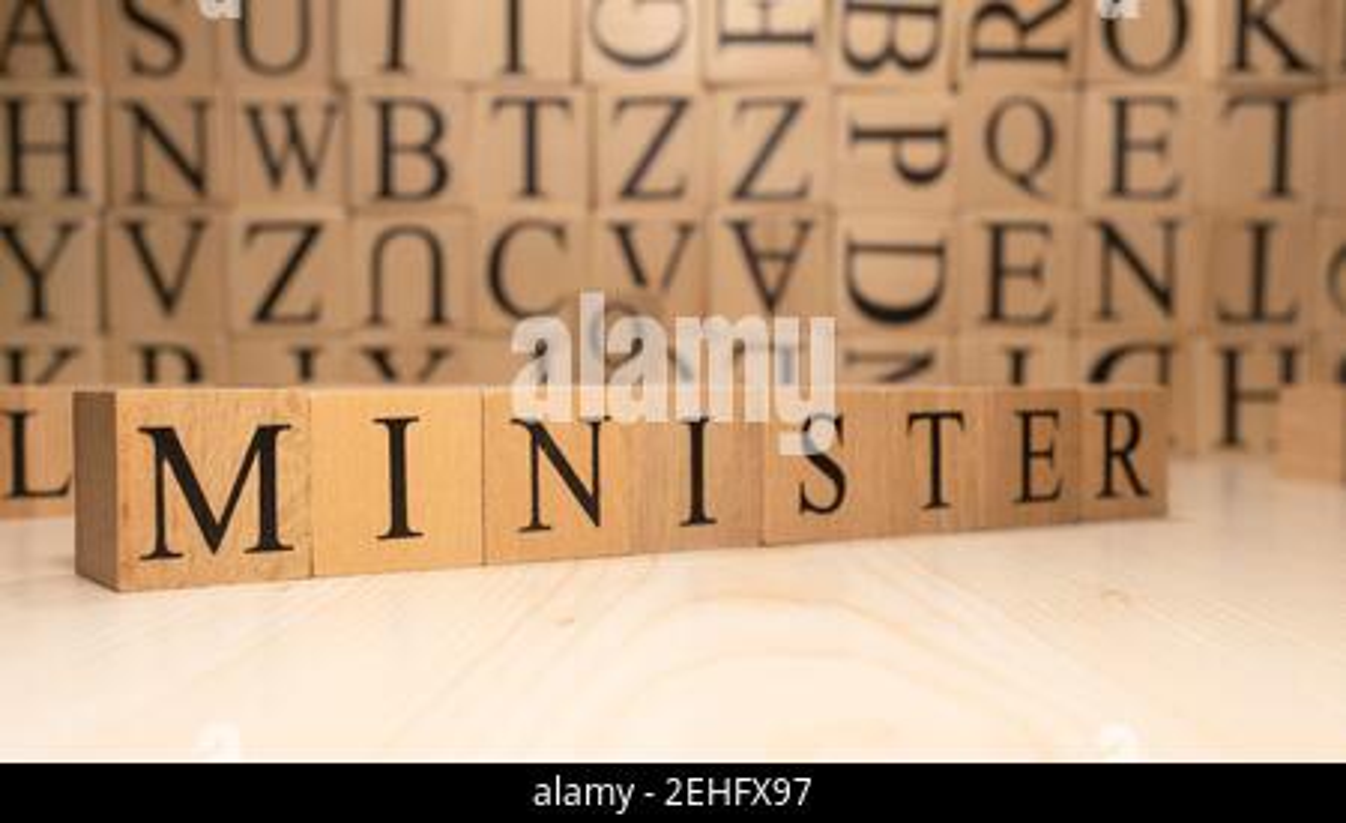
Prompt: The wooden cube at (192, 489): how wide?
Response: 2.1 cm.

Prompt: Camera-to-row of wooden cubes at (578, 480) range?
[a] 6.1 cm
[b] 21.8 cm
[c] 11.6 cm
[d] 3.2 cm
Response: [b]

Prompt: How far from the row of wooden cubes at (578, 480) is the wooden cube at (192, 489)?
[a] 4.4 cm
[b] 2.4 cm
Response: [a]

